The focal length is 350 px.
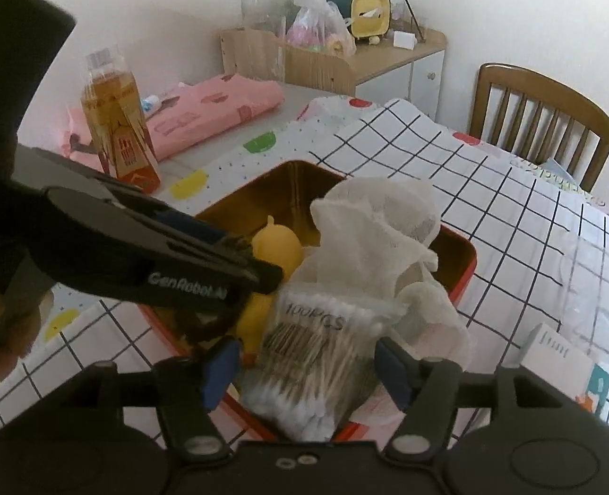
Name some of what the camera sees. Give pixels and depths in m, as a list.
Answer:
- cotton swab bag (312, 356): 0.157 m
- small box (562, 360): 0.194 m
- checked tablecloth (553, 247): 0.303 m
- duck (276, 242): 0.250 m
- gauze (378, 242): 0.204 m

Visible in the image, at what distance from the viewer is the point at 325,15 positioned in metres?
0.611

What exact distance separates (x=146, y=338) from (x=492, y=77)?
104.8 cm

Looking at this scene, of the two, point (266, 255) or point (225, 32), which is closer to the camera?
point (266, 255)

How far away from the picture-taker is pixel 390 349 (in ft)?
0.381

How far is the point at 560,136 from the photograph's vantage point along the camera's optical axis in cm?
77.8

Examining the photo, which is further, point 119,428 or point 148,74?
point 148,74

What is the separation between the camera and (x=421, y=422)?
6.2 cm

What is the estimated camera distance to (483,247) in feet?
1.009

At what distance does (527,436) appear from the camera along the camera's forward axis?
0.164 feet

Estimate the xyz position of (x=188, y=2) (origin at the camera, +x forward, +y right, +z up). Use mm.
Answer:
(576, -244, 516)

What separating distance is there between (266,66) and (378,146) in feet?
1.116

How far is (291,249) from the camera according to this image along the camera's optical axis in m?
0.250

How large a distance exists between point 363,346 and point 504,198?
0.302m

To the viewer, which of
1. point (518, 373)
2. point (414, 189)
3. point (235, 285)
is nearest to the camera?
point (518, 373)

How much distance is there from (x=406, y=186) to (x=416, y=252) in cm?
6.3

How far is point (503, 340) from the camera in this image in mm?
236

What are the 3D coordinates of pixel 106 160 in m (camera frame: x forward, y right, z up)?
(0.333, -0.216, 0.097)
